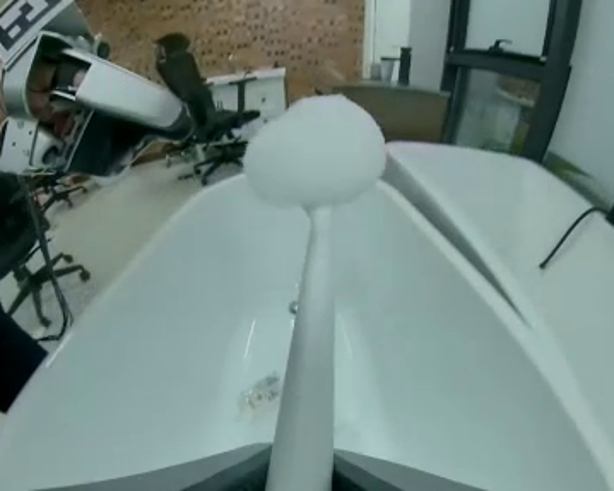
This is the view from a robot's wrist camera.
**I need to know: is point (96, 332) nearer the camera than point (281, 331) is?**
yes

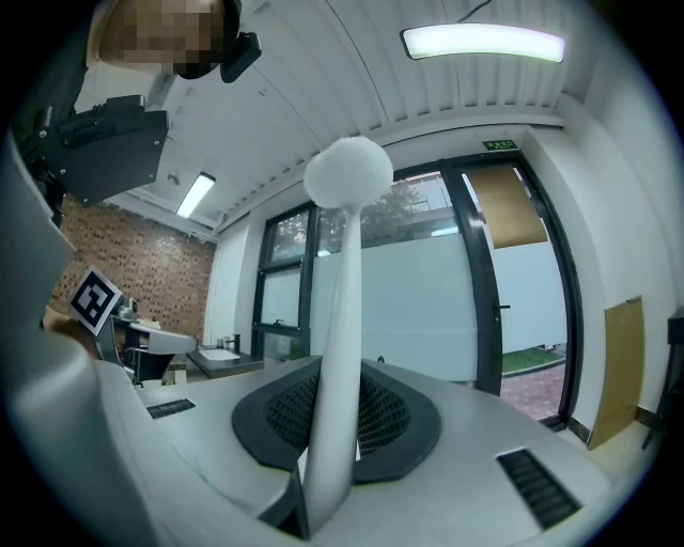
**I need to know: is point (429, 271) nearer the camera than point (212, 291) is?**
yes

